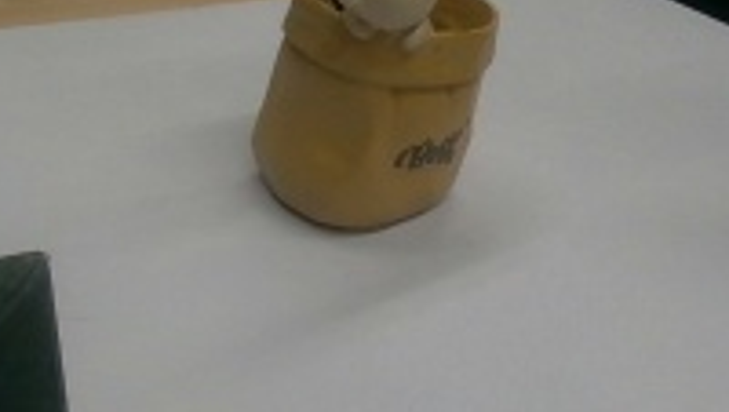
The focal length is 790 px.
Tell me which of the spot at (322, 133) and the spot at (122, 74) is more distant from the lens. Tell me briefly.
The spot at (122, 74), I'd say.
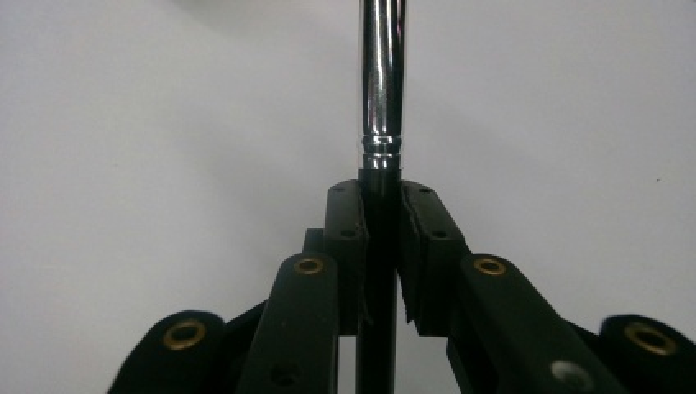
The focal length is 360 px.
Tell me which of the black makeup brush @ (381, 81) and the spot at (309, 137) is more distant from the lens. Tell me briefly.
The spot at (309, 137), I'd say.
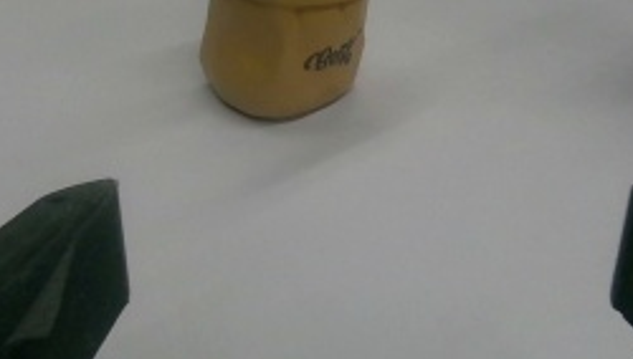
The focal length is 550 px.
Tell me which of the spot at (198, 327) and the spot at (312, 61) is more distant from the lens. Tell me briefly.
The spot at (312, 61), I'd say.
